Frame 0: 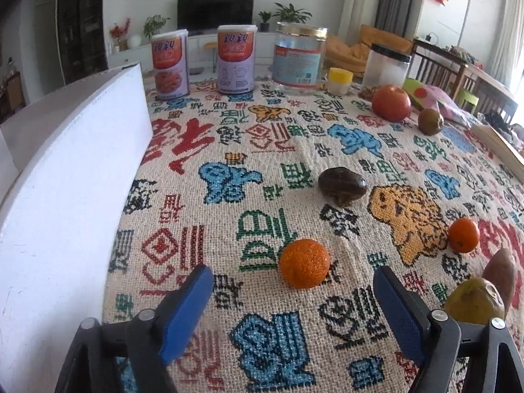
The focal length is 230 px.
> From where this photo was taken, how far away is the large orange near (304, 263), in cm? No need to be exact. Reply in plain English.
It's 14 centimeters away.
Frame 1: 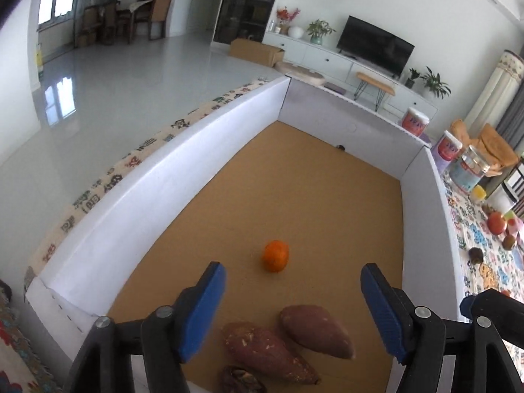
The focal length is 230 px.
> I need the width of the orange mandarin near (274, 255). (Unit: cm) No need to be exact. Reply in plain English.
Looks like 3 centimeters.
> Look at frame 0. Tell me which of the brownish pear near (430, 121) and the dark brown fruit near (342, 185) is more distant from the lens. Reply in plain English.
The brownish pear, I'd say.
